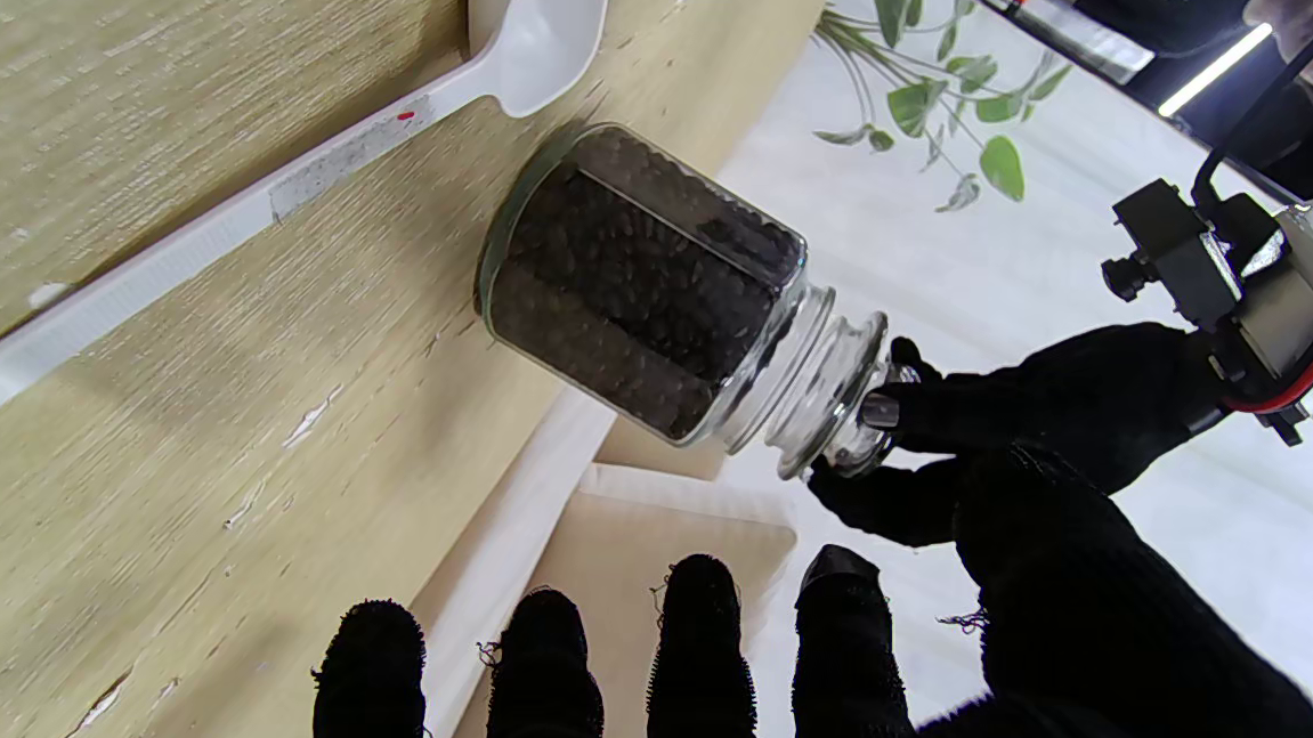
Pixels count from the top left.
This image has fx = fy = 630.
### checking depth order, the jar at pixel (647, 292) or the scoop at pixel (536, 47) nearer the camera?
the scoop

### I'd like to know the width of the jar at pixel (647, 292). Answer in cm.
10.9 centimeters, roughly.

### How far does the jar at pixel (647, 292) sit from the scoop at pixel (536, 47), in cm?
My estimate is 9.8 centimeters.

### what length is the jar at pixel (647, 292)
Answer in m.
Best guess, 0.174 meters.

